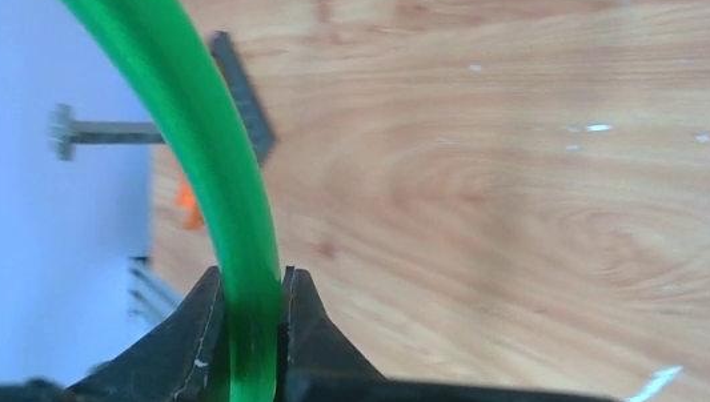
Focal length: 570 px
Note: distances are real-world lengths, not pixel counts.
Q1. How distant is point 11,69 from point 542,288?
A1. Roughly 58.4 centimeters.

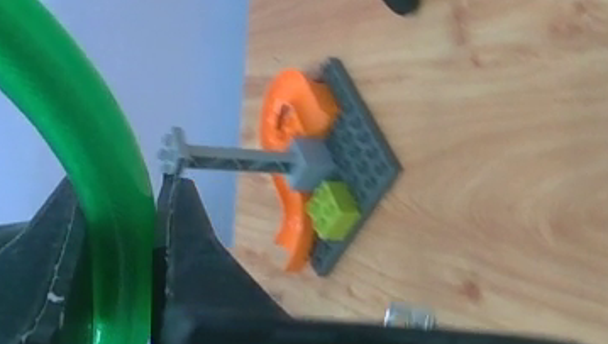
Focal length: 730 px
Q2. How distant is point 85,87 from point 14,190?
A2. Roughly 68.0 centimeters.

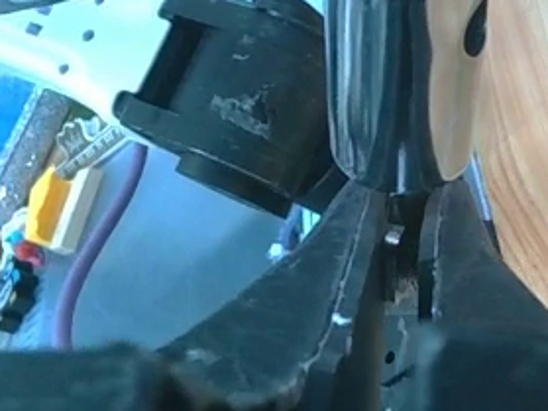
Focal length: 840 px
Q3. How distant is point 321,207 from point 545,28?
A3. Roughly 14.3 centimeters.

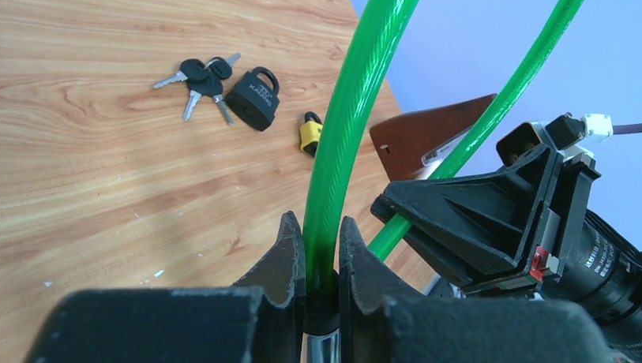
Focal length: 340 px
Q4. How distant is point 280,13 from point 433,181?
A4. Roughly 43.1 centimeters.

